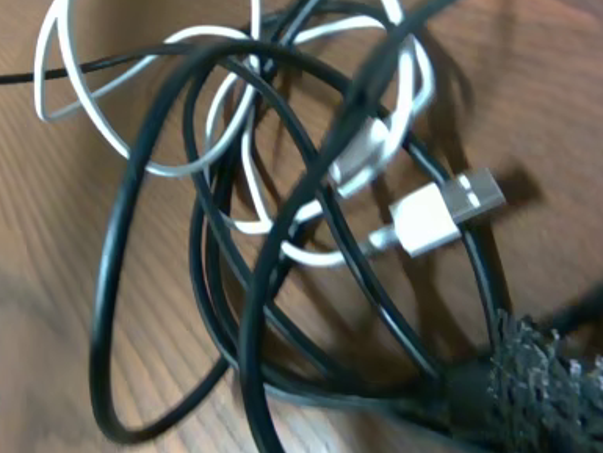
1. Estimate how far from the lens point 140,93 is.
23.6 centimetres
2. Distance, point 429,113 to point 597,315?
7.1 centimetres
3. Along the viewing direction, how far away is point 429,113?
16.1 centimetres
4. Judging from the image, how far is point 401,356 from point 140,93?
17.2 centimetres
